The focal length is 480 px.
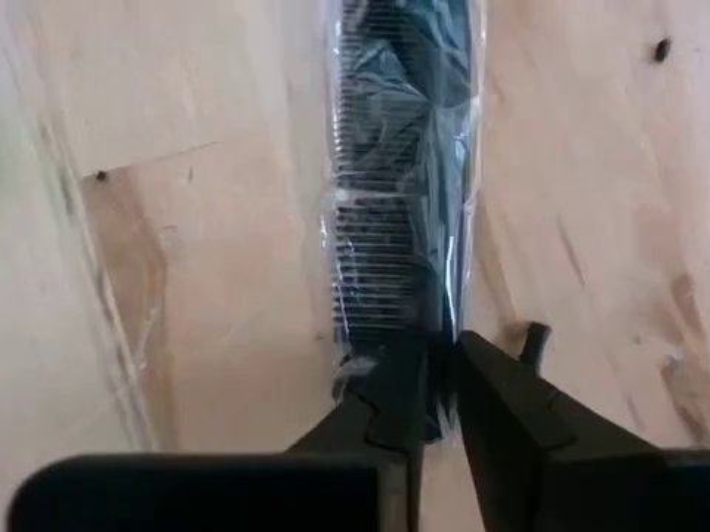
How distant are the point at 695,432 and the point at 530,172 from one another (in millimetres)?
62

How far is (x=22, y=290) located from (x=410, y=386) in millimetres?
62

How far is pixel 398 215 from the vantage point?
82 mm

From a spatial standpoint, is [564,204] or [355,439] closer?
[355,439]

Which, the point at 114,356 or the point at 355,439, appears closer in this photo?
the point at 355,439

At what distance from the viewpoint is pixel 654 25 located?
8.2 centimetres

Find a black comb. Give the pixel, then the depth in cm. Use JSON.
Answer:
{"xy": [398, 176], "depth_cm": 8.2}

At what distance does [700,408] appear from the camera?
8.8 cm

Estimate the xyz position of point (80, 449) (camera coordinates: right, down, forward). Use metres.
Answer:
(-0.045, 0.030, 0.083)

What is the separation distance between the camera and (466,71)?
8.0cm

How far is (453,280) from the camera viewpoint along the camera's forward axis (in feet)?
0.271

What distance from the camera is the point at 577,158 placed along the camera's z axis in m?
0.082

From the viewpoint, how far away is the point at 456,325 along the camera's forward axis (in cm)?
8.3

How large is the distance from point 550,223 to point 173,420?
0.072m

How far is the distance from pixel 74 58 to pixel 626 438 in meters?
0.097

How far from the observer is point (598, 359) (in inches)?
3.34

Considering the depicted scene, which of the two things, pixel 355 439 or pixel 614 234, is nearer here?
pixel 355 439

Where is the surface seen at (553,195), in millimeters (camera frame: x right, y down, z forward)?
(35, -12, 81)
